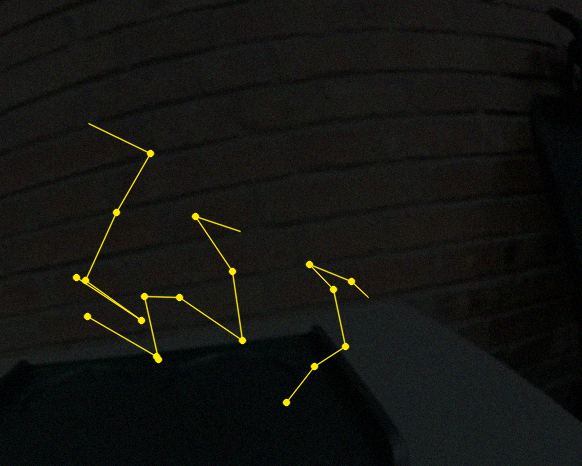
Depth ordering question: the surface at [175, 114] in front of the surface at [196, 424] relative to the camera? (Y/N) N
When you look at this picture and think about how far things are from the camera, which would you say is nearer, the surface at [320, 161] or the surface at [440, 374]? the surface at [440, 374]
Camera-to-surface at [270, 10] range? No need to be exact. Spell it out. forty-five centimetres
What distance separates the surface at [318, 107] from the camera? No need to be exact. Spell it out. forty-seven centimetres
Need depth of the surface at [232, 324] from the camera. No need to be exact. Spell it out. forty-seven centimetres
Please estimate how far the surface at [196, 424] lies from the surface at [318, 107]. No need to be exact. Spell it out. forty-two centimetres
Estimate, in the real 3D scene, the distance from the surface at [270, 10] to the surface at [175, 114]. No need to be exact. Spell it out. nineteen centimetres
